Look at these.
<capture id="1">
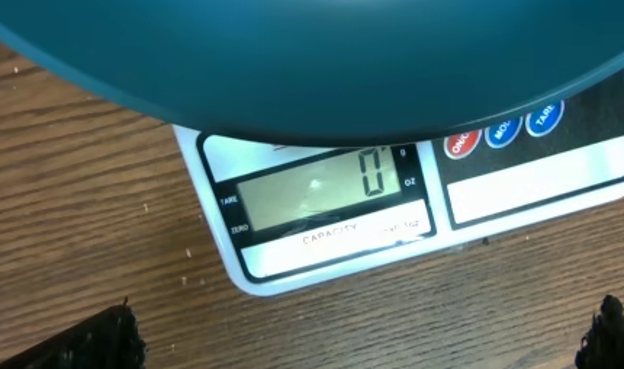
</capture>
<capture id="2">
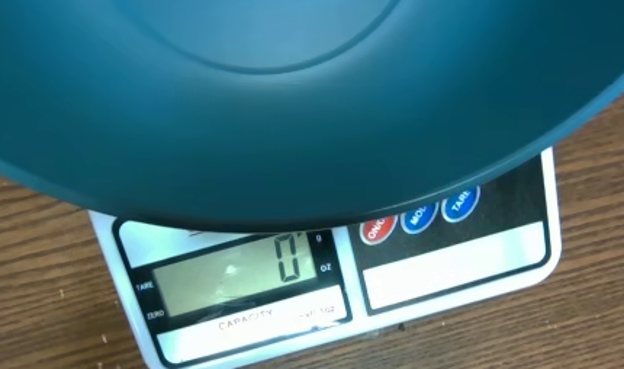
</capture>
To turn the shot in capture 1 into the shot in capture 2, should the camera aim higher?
yes

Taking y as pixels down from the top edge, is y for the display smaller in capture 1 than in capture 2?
yes

